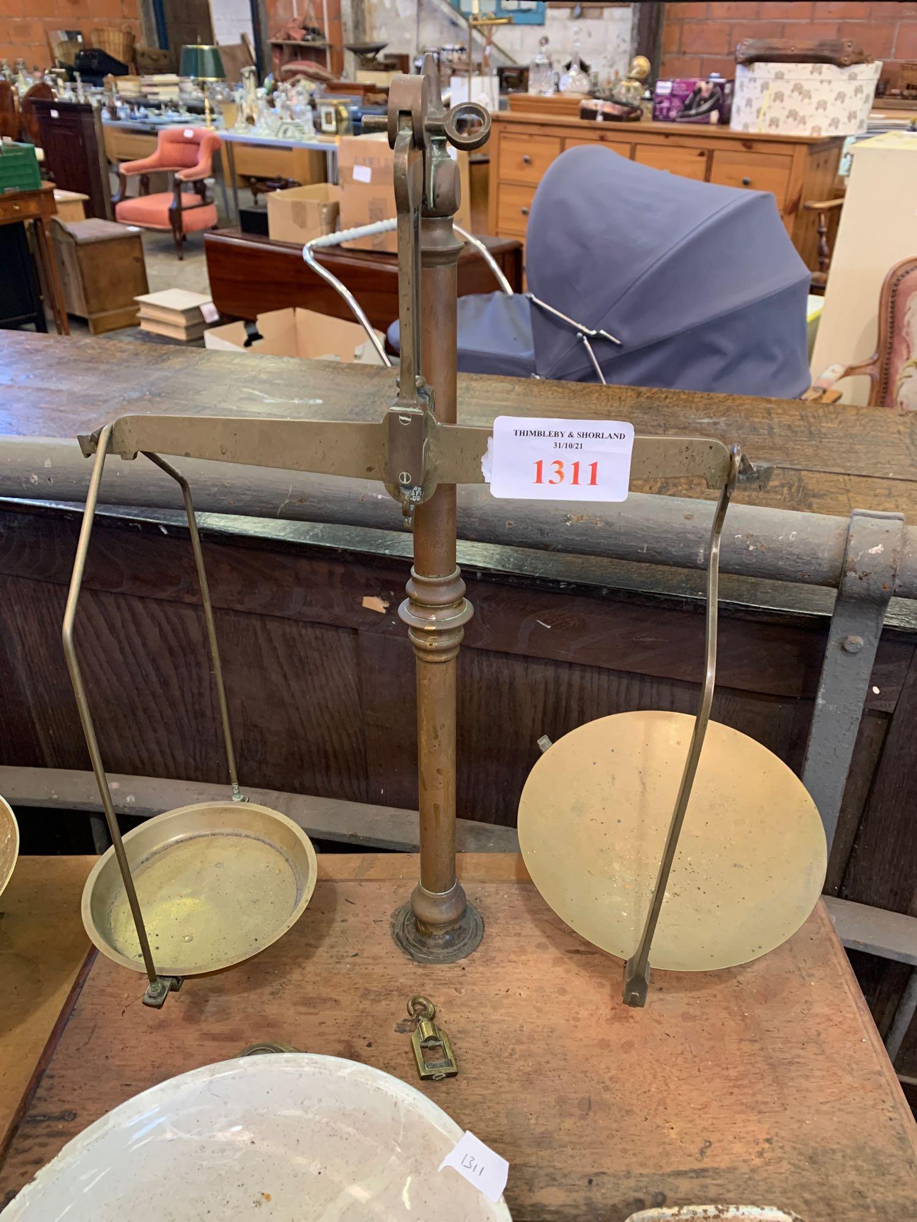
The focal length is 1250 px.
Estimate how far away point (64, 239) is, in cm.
390.4
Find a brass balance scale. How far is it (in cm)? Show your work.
Location: (584, 789)
Endpoints: (394, 85), (628, 1002)
Span in the image = sqrt((628 - 394)^2 + (1002 - 85)^2) = 946 px
True span: about 64.3 cm
Depth = focal length * true span / span in the image = 1250 * 64.3 / 946 = 85.0 cm
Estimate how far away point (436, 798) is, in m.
0.824
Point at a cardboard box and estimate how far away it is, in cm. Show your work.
Location: (297, 337)
Endpoints: (204, 331), (383, 341)
Span in the image = sqrt((383 - 204)^2 + (341 - 331)^2) = 179 px
True span: about 38.3 cm
Depth = focal length * true span / span in the image = 1250 * 38.3 / 179 = 267.5 cm
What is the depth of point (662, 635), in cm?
105.2
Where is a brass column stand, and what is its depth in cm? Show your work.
Location: (436, 575)
Endpoints: (430, 56), (436, 960)
Span in the image = sqrt((436 - 430)^2 + (960 - 56)^2) = 904 px
True span: about 55.3 cm
Depth = focal length * true span / span in the image = 1250 * 55.3 / 904 = 76.5 cm
